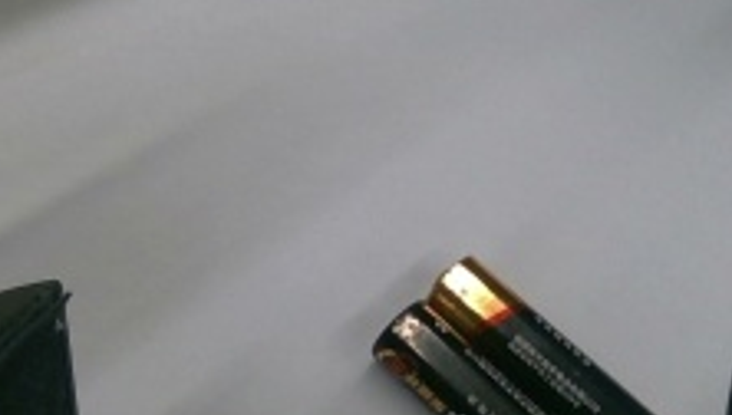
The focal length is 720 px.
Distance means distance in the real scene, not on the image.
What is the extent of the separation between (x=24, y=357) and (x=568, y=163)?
0.133 metres

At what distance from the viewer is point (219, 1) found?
0.186 metres

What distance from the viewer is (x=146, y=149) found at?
6.08 inches

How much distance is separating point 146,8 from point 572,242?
0.386 ft

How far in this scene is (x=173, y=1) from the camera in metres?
0.184

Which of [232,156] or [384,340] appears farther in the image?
[232,156]

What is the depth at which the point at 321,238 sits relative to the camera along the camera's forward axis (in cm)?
14.9

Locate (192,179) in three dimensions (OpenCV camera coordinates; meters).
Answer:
(-0.037, -0.006, 0.152)

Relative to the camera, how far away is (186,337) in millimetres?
131

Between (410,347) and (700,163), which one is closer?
(410,347)

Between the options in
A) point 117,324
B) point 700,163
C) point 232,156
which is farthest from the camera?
point 700,163

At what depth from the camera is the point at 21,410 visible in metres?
0.074

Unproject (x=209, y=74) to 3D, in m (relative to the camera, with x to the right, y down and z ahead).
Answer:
(-0.037, -0.032, 0.171)

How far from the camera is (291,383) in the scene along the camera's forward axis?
12.9 cm

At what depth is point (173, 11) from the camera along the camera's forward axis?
0.595 feet

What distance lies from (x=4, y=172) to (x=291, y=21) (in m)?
0.081

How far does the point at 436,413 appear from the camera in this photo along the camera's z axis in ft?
0.420

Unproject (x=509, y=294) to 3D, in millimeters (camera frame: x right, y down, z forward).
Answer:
(28, 17, 140)

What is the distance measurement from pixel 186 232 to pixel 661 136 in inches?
4.70

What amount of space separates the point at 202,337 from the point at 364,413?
0.109ft

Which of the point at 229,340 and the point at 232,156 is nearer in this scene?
the point at 229,340

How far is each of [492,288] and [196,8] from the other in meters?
0.104

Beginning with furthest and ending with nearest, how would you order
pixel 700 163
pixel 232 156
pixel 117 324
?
pixel 700 163, pixel 232 156, pixel 117 324
